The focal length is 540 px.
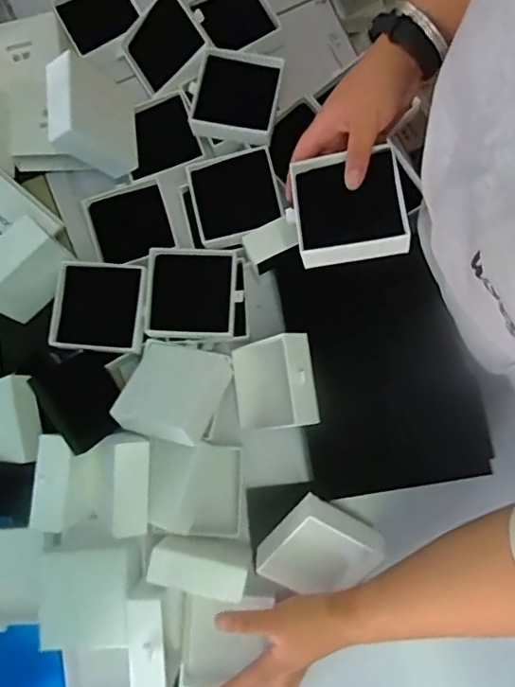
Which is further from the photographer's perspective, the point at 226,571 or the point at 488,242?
the point at 226,571

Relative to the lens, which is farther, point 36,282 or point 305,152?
point 36,282

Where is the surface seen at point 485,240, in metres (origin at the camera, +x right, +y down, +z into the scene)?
(0.129, -0.058, 0.308)

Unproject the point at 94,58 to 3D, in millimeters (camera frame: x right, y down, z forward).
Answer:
(-190, -332, 632)

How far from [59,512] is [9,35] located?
0.55 metres

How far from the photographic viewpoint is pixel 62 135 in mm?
537

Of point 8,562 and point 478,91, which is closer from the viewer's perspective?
point 478,91

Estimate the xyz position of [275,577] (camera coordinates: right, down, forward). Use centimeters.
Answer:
(1.8, 22.5, 52.0)

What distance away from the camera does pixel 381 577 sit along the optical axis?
473 mm

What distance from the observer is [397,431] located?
0.59 m

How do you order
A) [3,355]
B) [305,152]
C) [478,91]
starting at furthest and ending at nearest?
[3,355] > [305,152] > [478,91]

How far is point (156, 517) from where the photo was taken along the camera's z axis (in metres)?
0.51

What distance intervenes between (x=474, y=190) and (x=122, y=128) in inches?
16.22

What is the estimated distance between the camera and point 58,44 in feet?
2.12

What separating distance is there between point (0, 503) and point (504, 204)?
1.729 feet

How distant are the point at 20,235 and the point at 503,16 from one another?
0.44 meters

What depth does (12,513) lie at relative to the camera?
0.55 metres

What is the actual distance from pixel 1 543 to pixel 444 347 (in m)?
0.50

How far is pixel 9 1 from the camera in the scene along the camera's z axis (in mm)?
658

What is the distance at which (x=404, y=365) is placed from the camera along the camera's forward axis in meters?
0.60

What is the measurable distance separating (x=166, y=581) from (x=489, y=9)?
0.48 meters

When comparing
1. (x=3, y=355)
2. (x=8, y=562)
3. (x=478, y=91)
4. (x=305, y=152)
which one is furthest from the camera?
(x=3, y=355)

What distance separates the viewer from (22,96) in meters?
0.61
